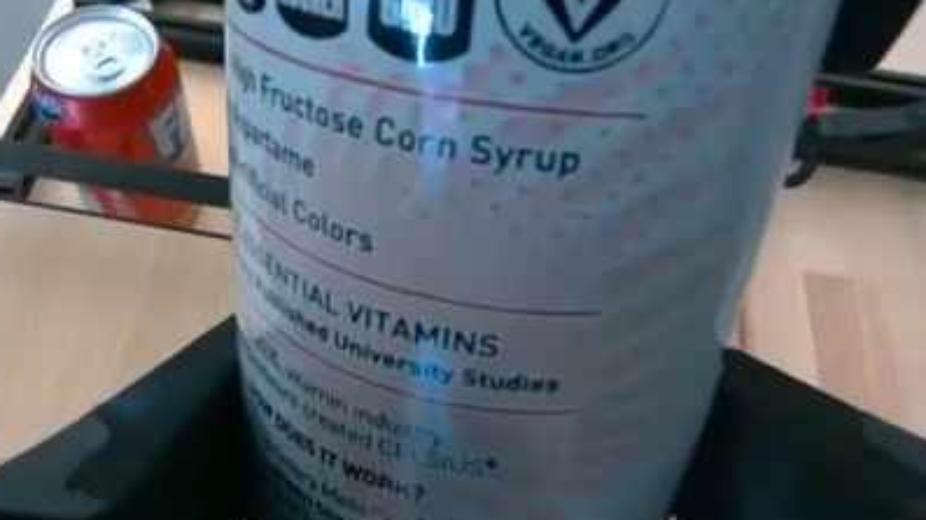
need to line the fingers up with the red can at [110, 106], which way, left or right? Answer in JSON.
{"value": "left"}

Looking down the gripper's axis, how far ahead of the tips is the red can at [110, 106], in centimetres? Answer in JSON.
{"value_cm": 22.1}

